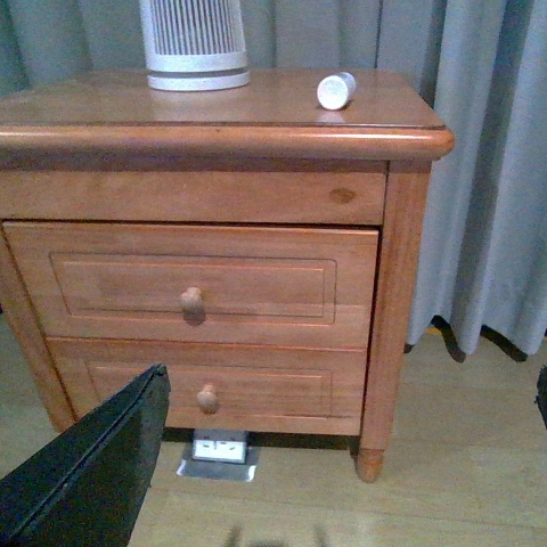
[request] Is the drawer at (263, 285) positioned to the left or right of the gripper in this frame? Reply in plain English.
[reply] left
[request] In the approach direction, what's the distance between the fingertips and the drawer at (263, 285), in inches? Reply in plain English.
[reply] I'd say 13.5 inches.
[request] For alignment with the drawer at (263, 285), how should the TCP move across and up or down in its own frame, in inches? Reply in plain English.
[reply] Move 2.5 inches left and 7.1 inches down.
